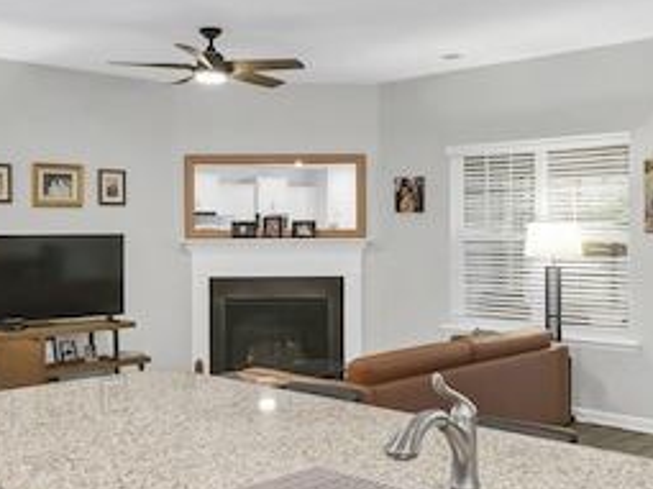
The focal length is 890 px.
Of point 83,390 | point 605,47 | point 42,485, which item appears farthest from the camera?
point 605,47

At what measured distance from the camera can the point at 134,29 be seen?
560cm

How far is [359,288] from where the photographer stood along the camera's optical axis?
767cm

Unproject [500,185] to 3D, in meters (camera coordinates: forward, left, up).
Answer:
(7.03, -1.38, 0.46)

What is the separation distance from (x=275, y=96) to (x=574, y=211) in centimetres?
269

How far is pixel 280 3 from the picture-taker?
16.5 feet

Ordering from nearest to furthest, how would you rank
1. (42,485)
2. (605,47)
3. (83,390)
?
(42,485)
(83,390)
(605,47)

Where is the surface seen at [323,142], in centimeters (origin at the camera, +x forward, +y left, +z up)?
(768, 2, 88)

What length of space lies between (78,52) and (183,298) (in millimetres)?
2282

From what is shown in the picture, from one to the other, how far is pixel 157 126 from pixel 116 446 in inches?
223

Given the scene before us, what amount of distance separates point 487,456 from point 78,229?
18.4 feet

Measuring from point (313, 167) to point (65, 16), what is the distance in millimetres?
2920

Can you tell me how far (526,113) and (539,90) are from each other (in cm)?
20

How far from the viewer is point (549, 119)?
6650mm

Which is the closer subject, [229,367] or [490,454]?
[490,454]

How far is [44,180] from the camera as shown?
269 inches

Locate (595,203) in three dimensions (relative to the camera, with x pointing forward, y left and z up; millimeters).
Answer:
(6498, -1974, 295)

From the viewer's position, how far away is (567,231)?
20.4 ft

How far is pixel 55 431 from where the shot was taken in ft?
7.43

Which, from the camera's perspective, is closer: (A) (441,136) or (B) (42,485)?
(B) (42,485)

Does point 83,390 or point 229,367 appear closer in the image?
point 83,390

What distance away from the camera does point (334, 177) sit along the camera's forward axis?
7.79m

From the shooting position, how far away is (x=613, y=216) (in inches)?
252
